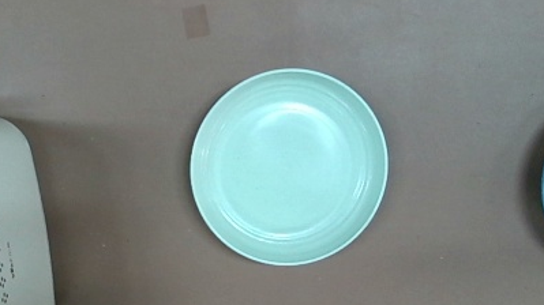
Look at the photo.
What's the pale mint-green plate's width, in cm? A rough figure will do. -> approx. 20 centimetres
distance camera the pale mint-green plate
Answer in cm. A rough figure will do. -> approx. 55 centimetres
